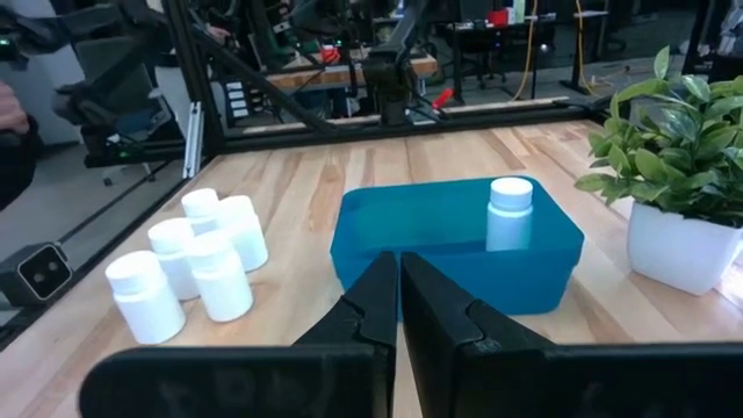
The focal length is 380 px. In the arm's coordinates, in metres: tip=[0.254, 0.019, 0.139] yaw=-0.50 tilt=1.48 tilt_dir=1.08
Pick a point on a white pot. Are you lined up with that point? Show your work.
White pot: pixel (682, 250)
Where the gripper would land if it went straight down: below the picture
Offset right in the picture ≈ 0.211 m
Offset up in the picture ≈ 0.152 m
Picture right, in the arm's axes = (cos(yaw), sin(yaw)) = (cos(-0.50), sin(-0.50)) = (0.878, -0.479)
Picture up, in the arm's axes = (-sin(yaw), cos(yaw)) = (0.479, 0.878)
Move = offset right * picture right + offset up * picture up = 0.211 * (0.878, -0.479) + 0.152 * (0.479, 0.878) = (0.258, 0.032) m
New position = tip + move = (0.254, 0.019) + (0.258, 0.032) = (0.512, 0.051) m
Distance to move = sqrt(0.258^2 + 0.032^2) = 0.260 m
Lined up (within 0.02 m)? 0.260 >= 0.02, so no
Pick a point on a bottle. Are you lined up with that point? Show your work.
Bottle: pixel (145, 297)
Where the gripper would land if it went straight down: below the picture
Offset right in the picture ≈ -0.204 m
Offset up in the picture ≈ 0.146 m
Picture right, in the arm's axes = (cos(yaw), sin(yaw)) = (cos(-0.50), sin(-0.50)) = (0.878, -0.479)
Picture up, in the arm's axes = (-sin(yaw), cos(yaw)) = (0.479, 0.878)
Move = offset right * picture right + offset up * picture up = -0.204 * (0.878, -0.479) + 0.146 * (0.479, 0.878) = (-0.109, 0.226) m
New position = tip + move = (0.254, 0.019) + (-0.109, 0.226) = (0.145, 0.245) m
Distance to move = sqrt((-0.109)^2 + 0.226^2) = 0.251 m
Lined up (within 0.02 m)? 0.251 >= 0.02, so no
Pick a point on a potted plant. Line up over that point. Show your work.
Potted plant: pixel (671, 152)
Where the gripper would land if it went straight down: below the picture
Offset right in the picture ≈ 0.205 m
Offset up in the picture ≈ 0.173 m
Picture right, in the arm's axes = (cos(yaw), sin(yaw)) = (cos(-0.50), sin(-0.50)) = (0.878, -0.479)
Picture up, in the arm's axes = (-sin(yaw), cos(yaw)) = (0.479, 0.878)
Move = offset right * picture right + offset up * picture up = 0.205 * (0.878, -0.479) + 0.173 * (0.479, 0.878) = (0.263, 0.054) m
New position = tip + move = (0.254, 0.019) + (0.263, 0.054) = (0.517, 0.073) m
Distance to move = sqrt(0.263^2 + 0.054^2) = 0.268 m
Lined up already (within 0.02 m)? 0.268 >= 0.02, so no
